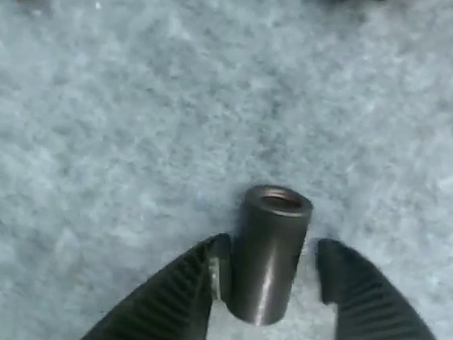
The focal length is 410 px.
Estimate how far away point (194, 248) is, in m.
0.11
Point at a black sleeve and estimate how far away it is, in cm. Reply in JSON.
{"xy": [267, 258], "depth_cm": 10.6}
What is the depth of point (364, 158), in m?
0.12
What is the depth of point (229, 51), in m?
0.10
